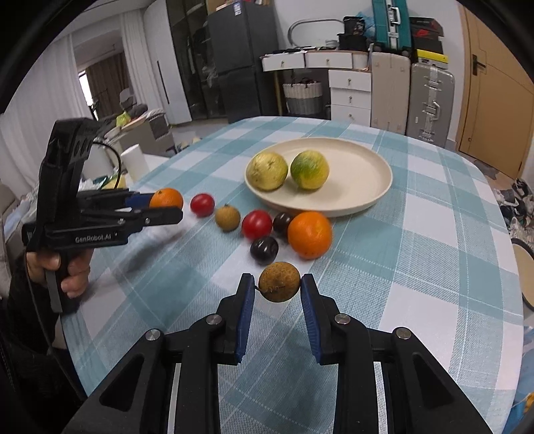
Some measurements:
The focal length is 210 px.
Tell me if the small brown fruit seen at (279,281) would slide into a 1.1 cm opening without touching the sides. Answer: No.
